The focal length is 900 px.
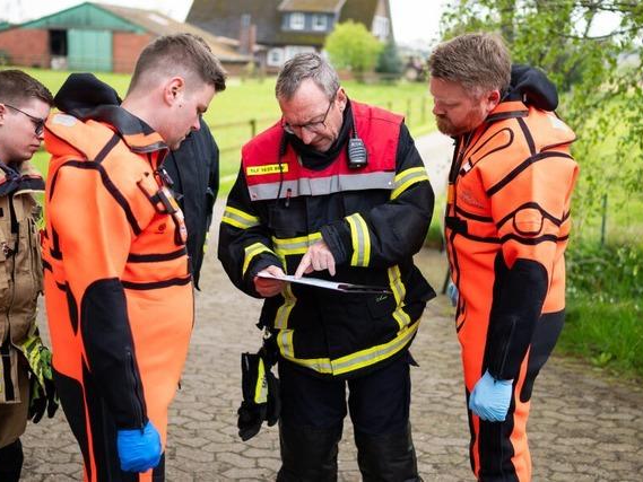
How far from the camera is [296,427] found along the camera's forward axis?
146 inches

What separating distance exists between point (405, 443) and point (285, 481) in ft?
1.79

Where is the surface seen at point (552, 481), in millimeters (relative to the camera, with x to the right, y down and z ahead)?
(1199, 1252, 4720)

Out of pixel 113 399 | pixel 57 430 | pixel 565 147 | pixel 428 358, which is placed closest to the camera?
pixel 113 399

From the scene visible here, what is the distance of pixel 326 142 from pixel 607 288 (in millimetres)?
5271

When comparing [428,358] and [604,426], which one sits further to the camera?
[428,358]

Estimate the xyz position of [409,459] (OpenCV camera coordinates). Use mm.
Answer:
(362, 899, 3715)

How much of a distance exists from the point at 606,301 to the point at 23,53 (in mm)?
12412

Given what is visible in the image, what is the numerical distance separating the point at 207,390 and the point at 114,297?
354 cm

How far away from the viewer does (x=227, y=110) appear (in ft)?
72.8

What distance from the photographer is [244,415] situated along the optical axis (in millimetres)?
3829

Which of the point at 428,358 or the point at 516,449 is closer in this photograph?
the point at 516,449

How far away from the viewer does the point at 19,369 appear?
366 cm

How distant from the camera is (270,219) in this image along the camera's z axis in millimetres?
3629

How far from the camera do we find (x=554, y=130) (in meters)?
3.30

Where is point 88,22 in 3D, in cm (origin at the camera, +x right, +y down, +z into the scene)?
(-674, -634, 2610)

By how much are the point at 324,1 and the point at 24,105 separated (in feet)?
204

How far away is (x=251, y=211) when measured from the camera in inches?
147

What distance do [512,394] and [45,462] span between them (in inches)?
106

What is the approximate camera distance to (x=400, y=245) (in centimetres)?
347

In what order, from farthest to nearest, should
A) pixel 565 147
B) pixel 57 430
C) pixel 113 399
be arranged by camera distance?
pixel 57 430 → pixel 565 147 → pixel 113 399

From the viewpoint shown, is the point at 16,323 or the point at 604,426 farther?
the point at 604,426

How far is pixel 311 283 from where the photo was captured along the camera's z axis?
323cm
